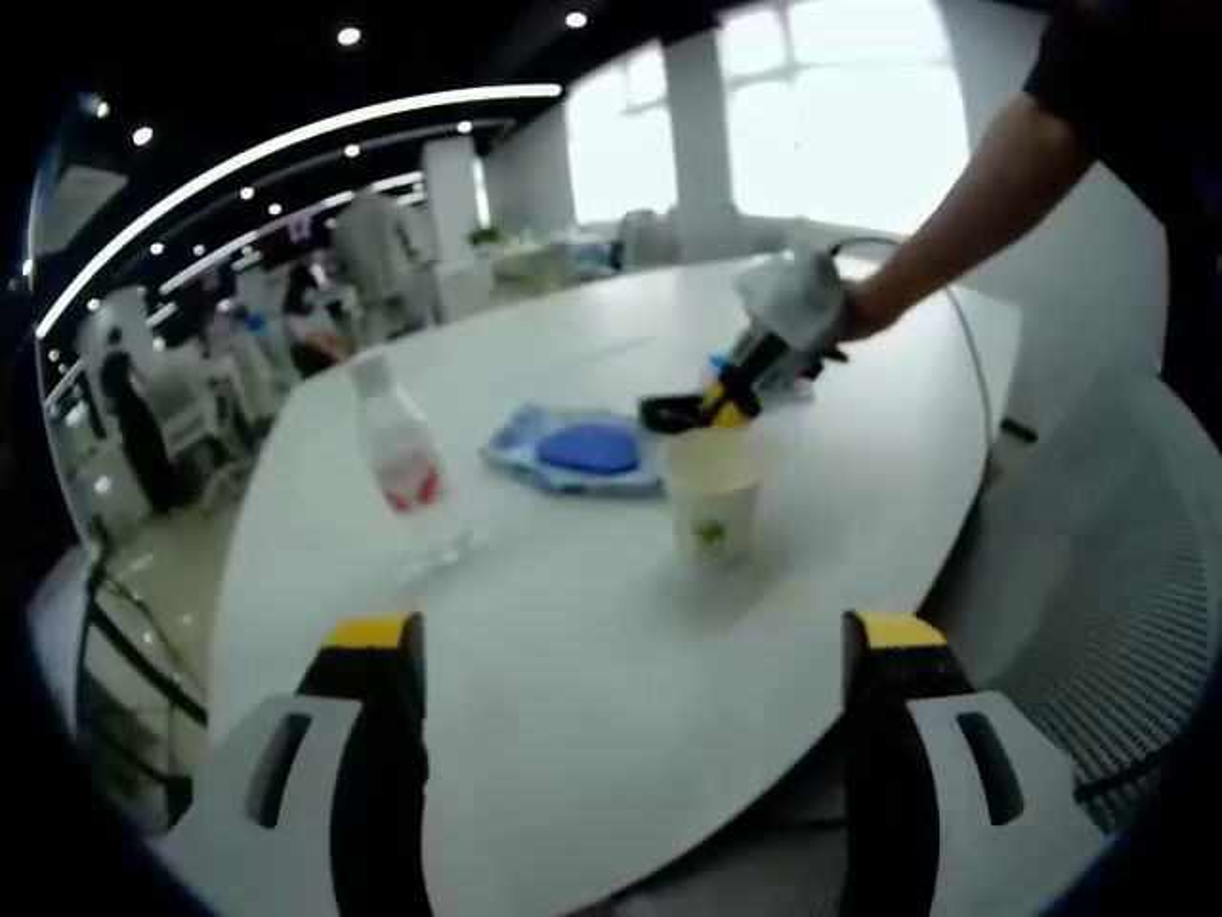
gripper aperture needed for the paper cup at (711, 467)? ~6 centimetres
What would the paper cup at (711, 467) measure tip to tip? ~10 centimetres
